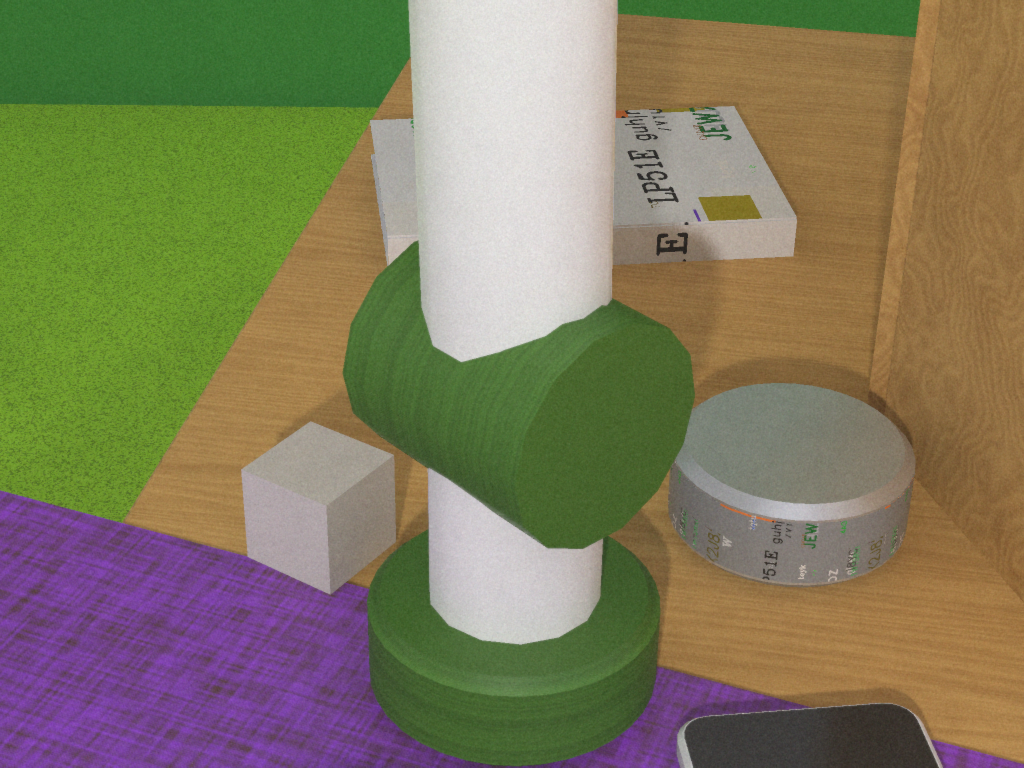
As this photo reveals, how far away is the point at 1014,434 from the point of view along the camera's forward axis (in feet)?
2.08

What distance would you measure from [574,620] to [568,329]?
0.347 ft

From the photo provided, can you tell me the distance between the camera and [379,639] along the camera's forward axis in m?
0.57

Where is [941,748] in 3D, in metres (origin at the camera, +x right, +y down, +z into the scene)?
(0.131, 0.112, 0.579)

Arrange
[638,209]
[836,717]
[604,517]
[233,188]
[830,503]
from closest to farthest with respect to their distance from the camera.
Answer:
1. [604,517]
2. [836,717]
3. [830,503]
4. [638,209]
5. [233,188]

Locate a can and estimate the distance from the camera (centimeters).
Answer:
(791, 485), 64.0 centimeters

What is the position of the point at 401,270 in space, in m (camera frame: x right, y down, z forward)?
(-0.032, -0.033, 0.543)

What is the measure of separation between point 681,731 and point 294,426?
22.6 centimetres

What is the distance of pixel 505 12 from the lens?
45.8 cm

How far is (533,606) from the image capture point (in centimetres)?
55.8

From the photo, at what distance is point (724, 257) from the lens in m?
0.85

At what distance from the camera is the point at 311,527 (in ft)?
2.06

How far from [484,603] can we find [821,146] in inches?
18.56

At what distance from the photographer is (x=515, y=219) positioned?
48.9 cm

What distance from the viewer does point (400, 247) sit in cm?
82.9

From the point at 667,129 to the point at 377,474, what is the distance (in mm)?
347

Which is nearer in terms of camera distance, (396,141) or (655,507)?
(655,507)

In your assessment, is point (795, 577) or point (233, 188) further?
point (233, 188)
